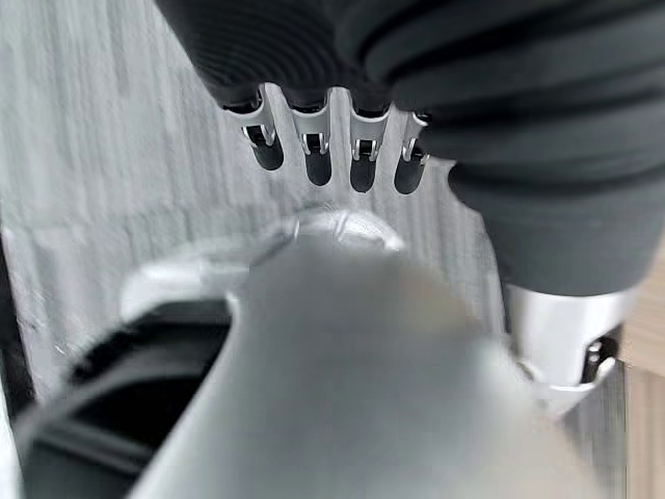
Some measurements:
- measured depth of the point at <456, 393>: 9 centimeters
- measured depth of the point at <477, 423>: 8 centimeters
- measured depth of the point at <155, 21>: 57 centimeters
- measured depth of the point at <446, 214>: 63 centimeters
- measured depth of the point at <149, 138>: 58 centimeters
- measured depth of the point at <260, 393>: 14 centimeters
